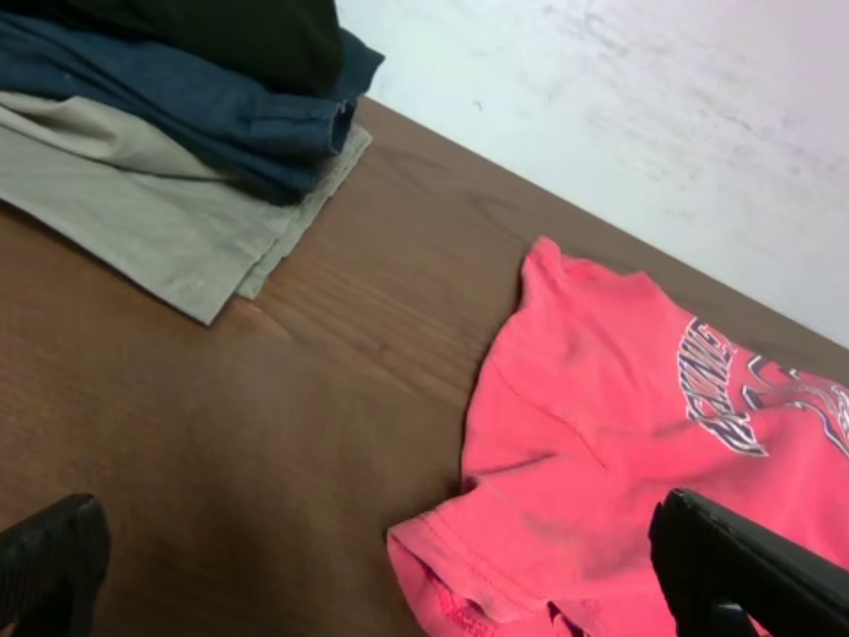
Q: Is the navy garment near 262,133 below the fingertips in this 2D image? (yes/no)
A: No
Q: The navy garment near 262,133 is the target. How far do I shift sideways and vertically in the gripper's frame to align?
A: 2.5 inches to the left; 1.1 inches up
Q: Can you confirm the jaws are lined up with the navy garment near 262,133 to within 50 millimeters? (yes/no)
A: No
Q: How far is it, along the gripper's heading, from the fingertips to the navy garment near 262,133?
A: Approx. 9.5 inches
